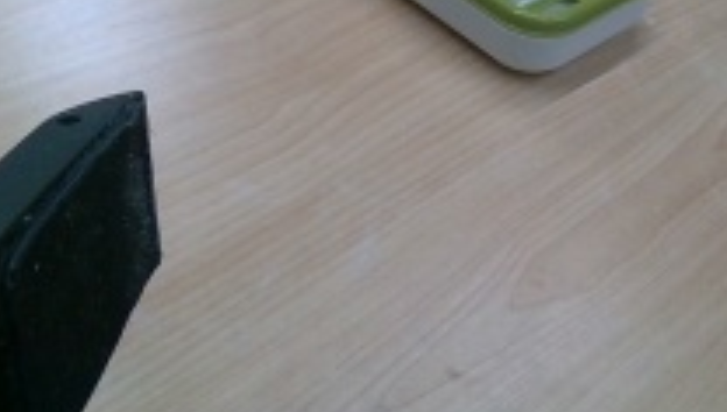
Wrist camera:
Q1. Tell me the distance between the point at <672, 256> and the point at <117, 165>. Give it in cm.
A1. ~24.1cm

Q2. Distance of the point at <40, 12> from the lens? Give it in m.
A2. 0.369m.

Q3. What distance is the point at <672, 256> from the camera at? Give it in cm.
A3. I'd estimate 28.1cm.

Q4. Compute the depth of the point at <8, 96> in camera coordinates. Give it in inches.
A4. It's about 13.1in away.

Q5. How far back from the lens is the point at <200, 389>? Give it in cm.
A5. About 24.7cm.

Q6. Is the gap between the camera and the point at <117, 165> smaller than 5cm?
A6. Nope

